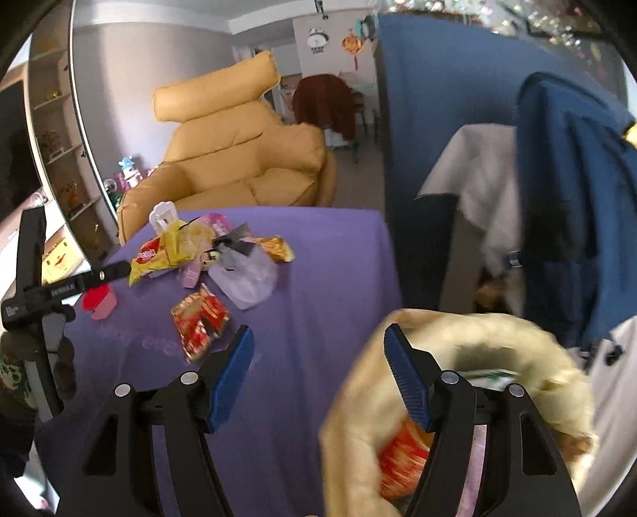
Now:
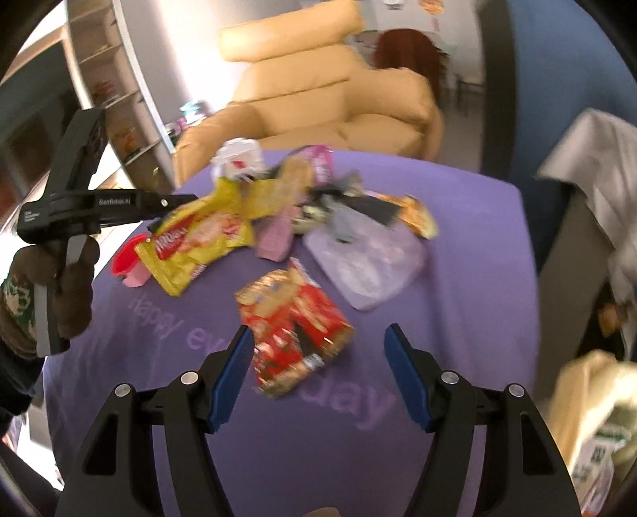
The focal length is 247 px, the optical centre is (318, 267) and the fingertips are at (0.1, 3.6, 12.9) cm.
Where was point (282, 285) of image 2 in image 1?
[197, 300]
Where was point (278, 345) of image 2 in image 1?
[195, 332]
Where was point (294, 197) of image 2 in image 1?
[203, 247]
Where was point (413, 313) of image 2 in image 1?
[276, 308]
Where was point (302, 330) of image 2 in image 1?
[205, 320]
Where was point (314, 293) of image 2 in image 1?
[212, 299]
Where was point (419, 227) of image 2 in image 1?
[281, 255]
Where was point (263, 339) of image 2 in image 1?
[187, 331]
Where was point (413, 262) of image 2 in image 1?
[274, 278]
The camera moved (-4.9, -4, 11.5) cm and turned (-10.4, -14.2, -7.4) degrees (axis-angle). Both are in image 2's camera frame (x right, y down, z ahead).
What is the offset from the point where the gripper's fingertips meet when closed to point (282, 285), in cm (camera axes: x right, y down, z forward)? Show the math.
Match in image 1: (197, 300)
Lens distortion: small
With the camera's turn undone = (197, 300) rotated by (10.4, 14.2, 7.4) degrees = (266, 243)
Disparity in y = 243 − 285 = -42 px
Pixels from centre = 243 − 267 = -24 px
Depth = (focal length × move down − pixels from centre × move ahead) ÷ disparity = (247 × (-4) − (-24) × 11.5) ÷ (-42) = (-988 − (-276)) ÷ (-42) = -712 ÷ (-42) = 17.0 cm
Right of the camera = (x − centre x) × depth ÷ focal length = (282 − 318) × 17.0 ÷ 247 = -2.5 cm
Down from the camera = (y − centre y) × depth ÷ focal length = (285 − 267) × 17.0 ÷ 247 = 1.2 cm
From the fingertips = (right, down, depth) − fingertips = (-2.5, 1.2, 17.0) − (0.1, 3.6, 12.9) = (-2.6, -2.4, 4.1) cm
Between the fingers? no
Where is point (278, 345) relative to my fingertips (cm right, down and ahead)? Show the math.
Match in image 1: (195, 332)
Lens distortion: noticeable, but triangulation still works here
With the camera's turn undone = (195, 332) rotated by (10.4, 14.2, 7.4) degrees = (263, 271)
Disparity in y = 271 − 345 = -74 px
Pixels from centre = 271 − 267 = 4 px
Depth = (focal length × move down − pixels from centre × move ahead) ÷ disparity = (247 × (-4) − 4 × 11.5) ÷ (-74) = (-988 − 46) ÷ (-74) = -1034 ÷ (-74) = 14.0 cm
Right of the camera ≈ -2.3 cm
Down from the camera ≈ 4.6 cm
From the fingertips = (right, down, depth) − fingertips = (-2.3, 4.6, 14.0) − (0.1, 3.6, 12.9) = (-2.4, 1.0, 1.1) cm
Between the fingers? maybe
